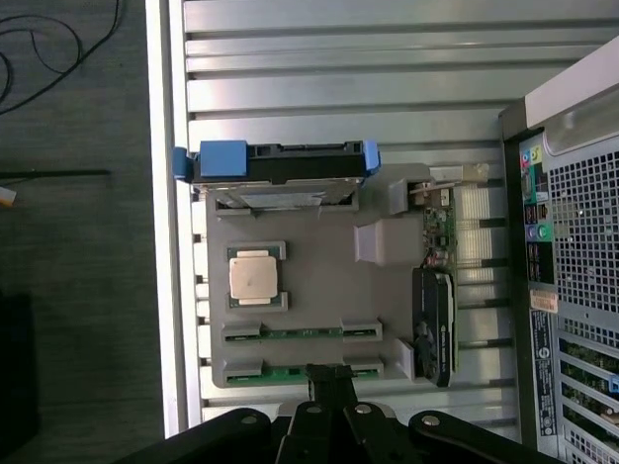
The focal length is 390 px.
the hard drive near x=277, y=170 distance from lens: 23 cm.
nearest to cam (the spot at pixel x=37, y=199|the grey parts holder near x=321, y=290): The grey parts holder near x=321, y=290.
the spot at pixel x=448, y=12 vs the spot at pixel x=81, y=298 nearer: The spot at pixel x=448, y=12.
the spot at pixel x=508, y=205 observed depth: 37 cm.
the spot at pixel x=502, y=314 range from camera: 38 cm.
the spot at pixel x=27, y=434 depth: 117 cm.
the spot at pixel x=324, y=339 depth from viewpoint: 37 cm.
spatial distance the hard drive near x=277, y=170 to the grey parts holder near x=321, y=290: 17 cm.
